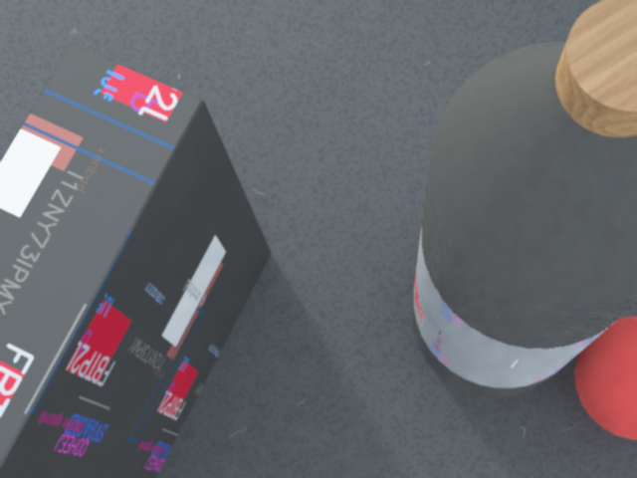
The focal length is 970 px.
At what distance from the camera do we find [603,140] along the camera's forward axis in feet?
0.789

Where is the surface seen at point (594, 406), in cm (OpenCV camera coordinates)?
(13.5, 8.2, 47.1)

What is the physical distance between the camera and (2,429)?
315mm

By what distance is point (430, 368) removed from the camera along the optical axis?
20.45 inches

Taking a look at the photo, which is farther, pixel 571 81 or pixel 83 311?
pixel 83 311

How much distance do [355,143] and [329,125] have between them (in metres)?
0.019

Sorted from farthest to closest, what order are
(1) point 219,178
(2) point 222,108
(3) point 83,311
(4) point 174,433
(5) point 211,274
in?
1. (2) point 222,108
2. (4) point 174,433
3. (5) point 211,274
4. (1) point 219,178
5. (3) point 83,311

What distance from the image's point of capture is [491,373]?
0.438 m

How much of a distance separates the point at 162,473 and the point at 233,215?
0.527 ft

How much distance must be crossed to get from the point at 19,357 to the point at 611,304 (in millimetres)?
191

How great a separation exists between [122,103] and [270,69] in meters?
0.240

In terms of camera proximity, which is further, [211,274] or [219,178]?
[211,274]

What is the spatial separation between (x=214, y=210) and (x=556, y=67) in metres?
0.198

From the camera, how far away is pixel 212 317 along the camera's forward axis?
0.481 metres

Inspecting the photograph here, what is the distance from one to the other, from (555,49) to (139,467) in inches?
11.91

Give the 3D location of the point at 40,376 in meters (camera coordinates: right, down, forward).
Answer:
(-0.092, 0.045, 0.319)

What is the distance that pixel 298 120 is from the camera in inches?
22.22

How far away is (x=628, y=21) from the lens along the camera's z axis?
0.751ft

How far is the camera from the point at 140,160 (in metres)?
0.338

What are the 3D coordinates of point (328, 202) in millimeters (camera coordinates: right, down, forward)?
(6, -21, 549)

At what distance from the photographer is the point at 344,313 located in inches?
20.91

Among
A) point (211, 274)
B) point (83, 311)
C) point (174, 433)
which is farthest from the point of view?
point (174, 433)

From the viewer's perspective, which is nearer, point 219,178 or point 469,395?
point 219,178
